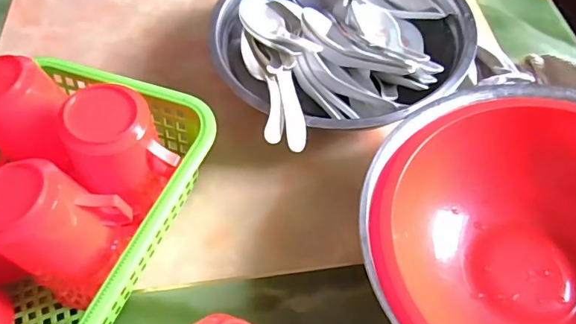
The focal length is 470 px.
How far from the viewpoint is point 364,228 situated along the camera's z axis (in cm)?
34.6

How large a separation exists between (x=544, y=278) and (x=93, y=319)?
344 mm

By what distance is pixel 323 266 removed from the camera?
0.401 m

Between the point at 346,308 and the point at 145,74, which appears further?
the point at 145,74

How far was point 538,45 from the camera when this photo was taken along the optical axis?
54.0 centimetres

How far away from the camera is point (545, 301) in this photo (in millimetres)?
367

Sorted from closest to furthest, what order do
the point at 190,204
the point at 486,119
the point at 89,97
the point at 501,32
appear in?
the point at 89,97 → the point at 486,119 → the point at 190,204 → the point at 501,32

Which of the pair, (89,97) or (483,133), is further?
(483,133)

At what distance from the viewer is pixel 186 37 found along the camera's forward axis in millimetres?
588

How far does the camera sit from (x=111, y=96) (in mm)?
352

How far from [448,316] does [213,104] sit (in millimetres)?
309

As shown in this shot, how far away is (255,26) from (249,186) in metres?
0.174

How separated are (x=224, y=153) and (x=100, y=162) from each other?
145mm

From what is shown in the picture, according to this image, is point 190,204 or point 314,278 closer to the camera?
point 314,278

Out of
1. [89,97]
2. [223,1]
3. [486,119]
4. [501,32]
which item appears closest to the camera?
[89,97]

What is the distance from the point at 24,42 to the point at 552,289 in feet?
2.048

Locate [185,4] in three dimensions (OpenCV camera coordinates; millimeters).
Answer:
(-133, -205, 626)

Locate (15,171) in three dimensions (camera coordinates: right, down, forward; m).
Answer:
(-0.183, 0.007, 0.321)

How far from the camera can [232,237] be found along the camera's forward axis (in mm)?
424

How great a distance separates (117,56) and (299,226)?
31.5 cm

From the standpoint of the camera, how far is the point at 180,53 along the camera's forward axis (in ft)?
1.853

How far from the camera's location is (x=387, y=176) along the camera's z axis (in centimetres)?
36.6

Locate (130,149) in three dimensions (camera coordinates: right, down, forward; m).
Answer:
(-0.118, -0.009, 0.356)
